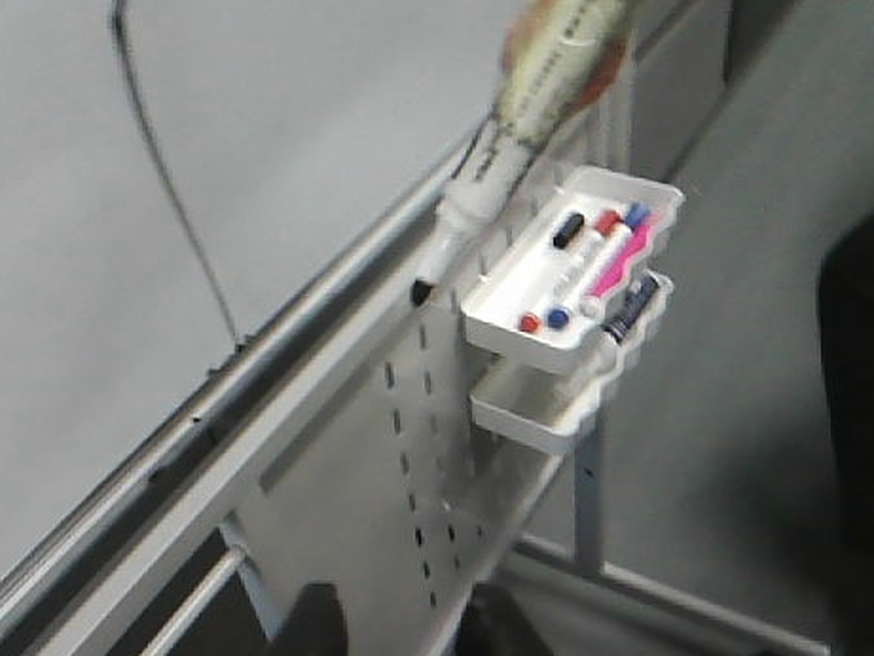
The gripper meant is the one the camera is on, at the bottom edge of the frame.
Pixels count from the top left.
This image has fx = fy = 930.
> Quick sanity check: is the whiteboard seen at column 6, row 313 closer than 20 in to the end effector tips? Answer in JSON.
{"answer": true}
